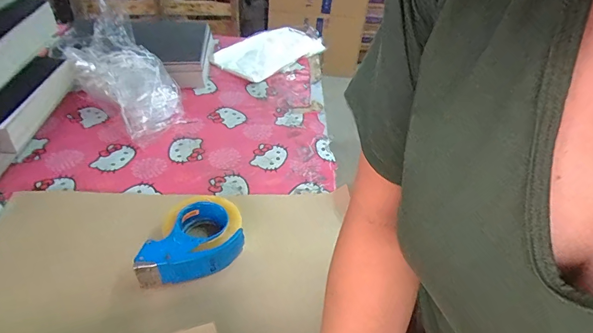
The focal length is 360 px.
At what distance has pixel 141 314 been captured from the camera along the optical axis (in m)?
0.528

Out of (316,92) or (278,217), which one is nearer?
(278,217)

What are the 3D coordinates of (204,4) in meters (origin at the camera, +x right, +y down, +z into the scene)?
(-0.556, -0.982, 2.201)

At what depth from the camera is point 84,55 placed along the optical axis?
2.690 feet

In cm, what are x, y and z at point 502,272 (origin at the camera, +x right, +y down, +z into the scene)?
(10.9, 5.6, 19.1)

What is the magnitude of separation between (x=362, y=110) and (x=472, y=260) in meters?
0.154

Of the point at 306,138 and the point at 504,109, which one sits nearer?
the point at 504,109

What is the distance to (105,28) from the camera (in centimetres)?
79.5

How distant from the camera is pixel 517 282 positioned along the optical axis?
0.184 meters

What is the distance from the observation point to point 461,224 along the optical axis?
0.209 metres

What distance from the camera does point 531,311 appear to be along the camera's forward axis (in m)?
0.178

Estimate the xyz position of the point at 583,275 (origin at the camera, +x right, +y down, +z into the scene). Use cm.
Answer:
(14.8, 5.6, 18.7)

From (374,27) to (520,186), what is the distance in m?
2.331

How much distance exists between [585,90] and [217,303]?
50.3 centimetres

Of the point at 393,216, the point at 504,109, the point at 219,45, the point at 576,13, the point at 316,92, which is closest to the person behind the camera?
the point at 576,13

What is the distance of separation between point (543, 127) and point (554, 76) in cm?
2.3

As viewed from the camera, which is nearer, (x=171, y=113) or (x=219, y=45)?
(x=171, y=113)

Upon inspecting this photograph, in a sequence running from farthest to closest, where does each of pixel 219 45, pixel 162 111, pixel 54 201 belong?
pixel 219 45 > pixel 162 111 > pixel 54 201

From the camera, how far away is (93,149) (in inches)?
29.47

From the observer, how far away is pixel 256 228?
0.622 metres

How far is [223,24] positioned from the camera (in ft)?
7.593

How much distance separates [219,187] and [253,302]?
0.799 ft

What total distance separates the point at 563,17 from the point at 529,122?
0.152 feet
